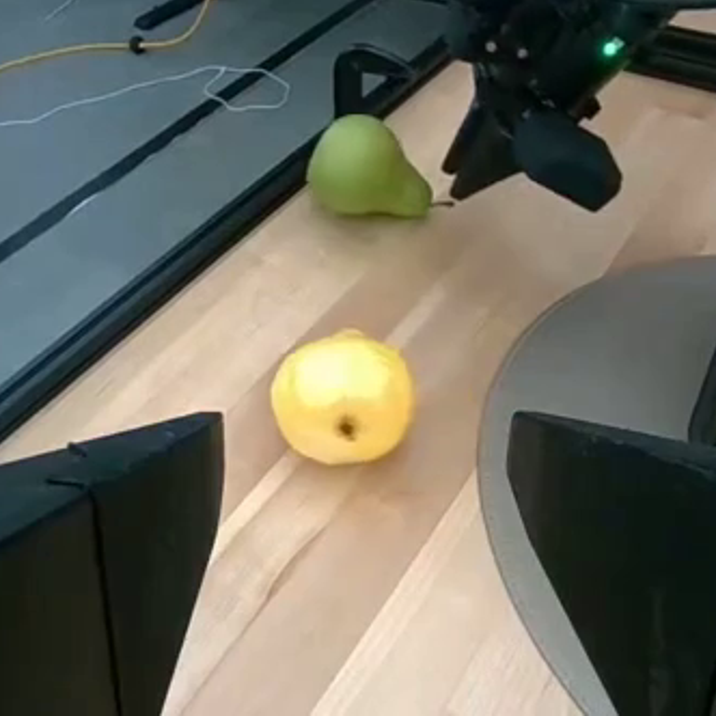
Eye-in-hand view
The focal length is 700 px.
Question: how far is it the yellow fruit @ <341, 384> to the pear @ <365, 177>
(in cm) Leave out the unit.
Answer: 23.6

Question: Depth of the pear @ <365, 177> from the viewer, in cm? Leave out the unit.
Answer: 56.6

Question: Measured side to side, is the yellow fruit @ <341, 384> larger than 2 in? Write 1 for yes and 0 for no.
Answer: 1

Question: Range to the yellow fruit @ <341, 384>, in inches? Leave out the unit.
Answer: 15.4

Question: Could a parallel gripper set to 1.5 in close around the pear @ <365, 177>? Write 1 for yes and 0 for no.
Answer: 0

